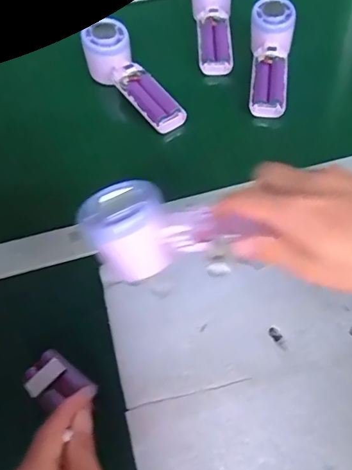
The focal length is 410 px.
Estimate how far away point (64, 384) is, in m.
0.318
